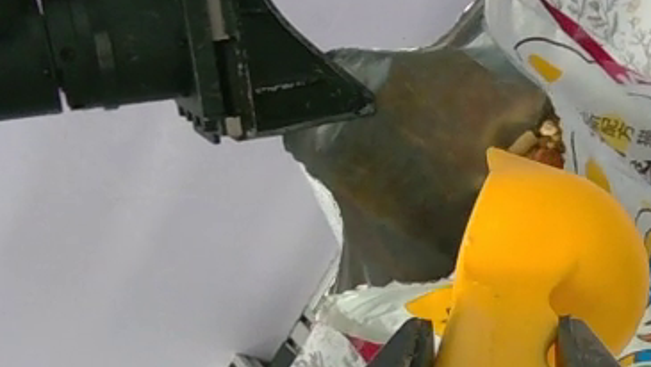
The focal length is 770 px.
Question: Tell me the distance from the viewpoint to pixel 371,38.
Options: 54 centimeters | 34 centimeters | 86 centimeters | 22 centimeters
Answer: 86 centimeters

Question: Is pixel 471,116 nearer the camera than pixel 197,341 is?
Options: Yes | No
Answer: Yes

Question: Of the two, pixel 637,40 and pixel 81,173, which is closest to the camera?
Options: pixel 81,173 | pixel 637,40
Answer: pixel 637,40

Question: Say the depth of pixel 6,346.
Options: 80 centimeters | 138 centimeters
Answer: 80 centimeters

Question: Pixel 366,40 is how far from the camera?
Options: 60 centimeters | 85 centimeters
Answer: 85 centimeters

